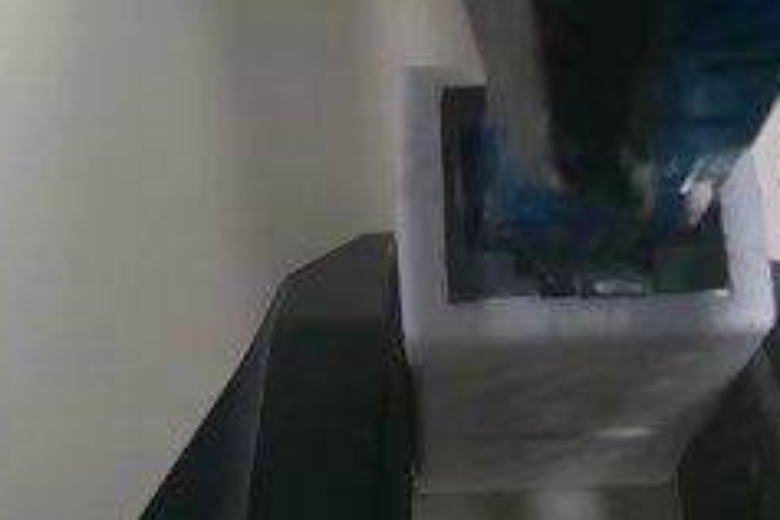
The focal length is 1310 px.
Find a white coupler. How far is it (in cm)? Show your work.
Location: (580, 353)
Endpoints: (399, 281), (771, 281)
Size in pixels = 771 - 399 = 372 px
True size ~ 2.1 cm
Distance from the camera = focal length * true size / size in pixels = 1310 * 2.1 / 372 = 7.4 cm
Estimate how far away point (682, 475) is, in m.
0.09
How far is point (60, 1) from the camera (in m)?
0.12
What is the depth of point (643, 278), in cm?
7.3
